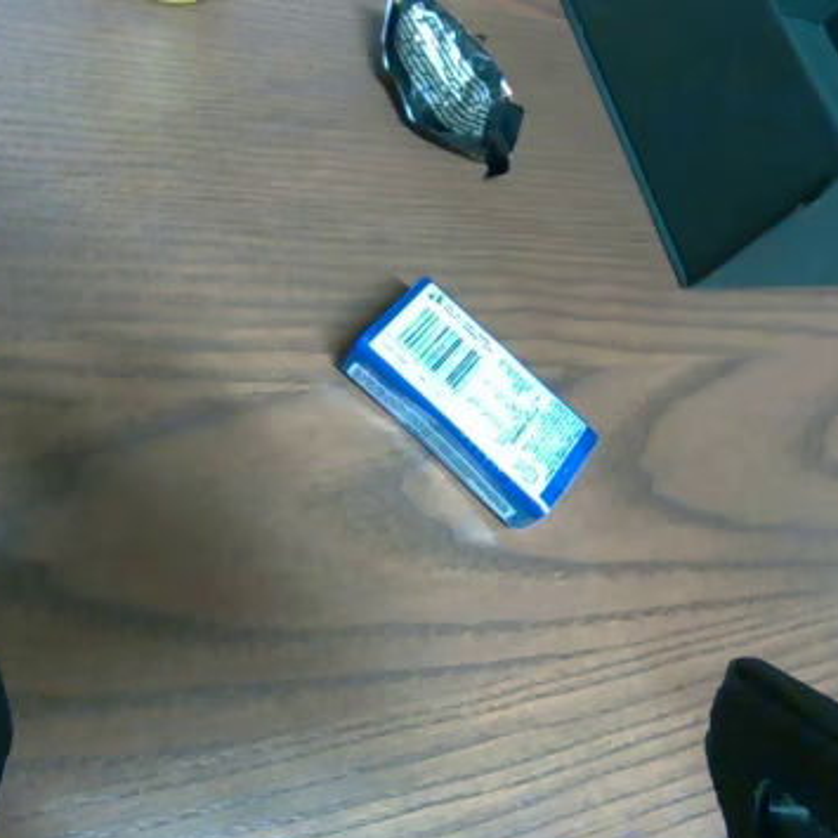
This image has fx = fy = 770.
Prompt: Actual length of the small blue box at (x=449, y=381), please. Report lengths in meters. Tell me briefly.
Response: Tip to tip, the small blue box at (x=449, y=381) measures about 0.076 meters.

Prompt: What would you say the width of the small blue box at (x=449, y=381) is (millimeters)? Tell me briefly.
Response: The real width of the small blue box at (x=449, y=381) is roughly 39 millimeters.

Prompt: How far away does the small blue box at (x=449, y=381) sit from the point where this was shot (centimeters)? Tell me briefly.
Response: From the lens, the small blue box at (x=449, y=381) is about 23.0 centimeters away.

